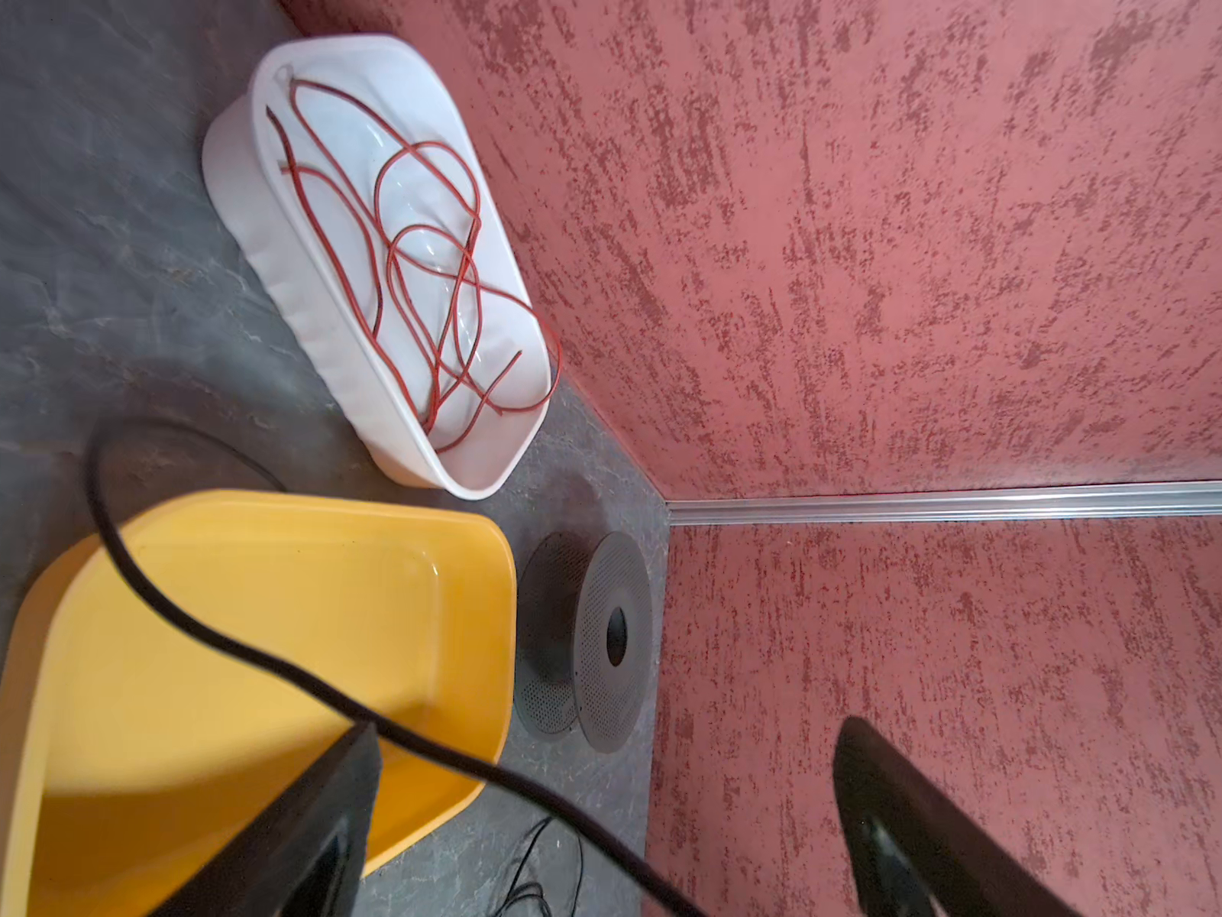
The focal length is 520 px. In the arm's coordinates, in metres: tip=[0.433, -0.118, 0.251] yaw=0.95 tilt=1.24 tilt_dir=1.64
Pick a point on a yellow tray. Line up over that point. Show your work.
Yellow tray: pixel (150, 740)
Spot straight below the gripper: (0, 658)
Offset right in the image ≈ 0.048 m
Offset up in the image ≈ -0.040 m
Image right, in the arm's axes = (cos(yaw), sin(yaw)) = (cos(0.95), sin(0.95)) = (0.582, 0.813)
Image up, in the arm's axes = (-sin(yaw), cos(yaw)) = (-0.813, 0.582)
Move = offset right × image right + offset up × image up = 0.048 × (0.582, 0.813) + (-0.040) × (-0.813, 0.582) = (0.060, 0.016) m
New position = tip + move = (0.433, -0.118) + (0.060, 0.016) = (0.493, -0.102) m
Length of the move = √(0.060² + 0.016²) = 0.062 m
Lined up already (within 0.02 m)? 0.062 ≥ 0.02, so no
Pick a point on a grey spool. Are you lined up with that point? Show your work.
Grey spool: pixel (583, 616)
Spot straight below the gripper: (0, 658)
Offset right in the image ≈ 0.339 m
Offset up in the image ≈ -0.018 m, ignoring height (the point only appears above the landing spot because of the viewpoint)
Image right, in the arm's axes = (cos(yaw), sin(yaw)) = (cos(0.95), sin(0.95)) = (0.582, 0.813)
Image up, in the arm's axes = (-sin(yaw), cos(yaw)) = (-0.813, 0.582)
Move = offset right × image right + offset up × image up = 0.339 × (0.582, 0.813) + (-0.018) × (-0.813, 0.582) = (0.212, 0.265) m
New position = tip + move = (0.433, -0.118) + (0.212, 0.265) = (0.645, 0.147) m
Length of the move = √(0.212² + 0.265²) = 0.339 m
Lined up (within 0.02 m)? 0.339 ≥ 0.02, so no
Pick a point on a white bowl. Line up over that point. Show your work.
White bowl: pixel (375, 68)
Spot straight below the gripper: (0, 658)
Offset right in the image ≈ 0.086 m
Offset up in the image ≈ 0.287 m
Image right, in the arm's axes = (cos(yaw), sin(yaw)) = (cos(0.95), sin(0.95)) = (0.582, 0.813)
Image up, in the arm's axes = (-sin(yaw), cos(yaw)) = (-0.813, 0.582)
Move = offset right × image right + offset up × image up = 0.086 × (0.582, 0.813) + 0.287 × (-0.813, 0.582) = (-0.183, 0.237) m
New position = tip + move = (0.433, -0.118) + (-0.183, 0.237) = (0.250, 0.119) m
Length of the move = √((-0.183)² + 0.237²) = 0.299 m
Lined up already (within 0.02 m)? 0.299 ≥ 0.02, so no
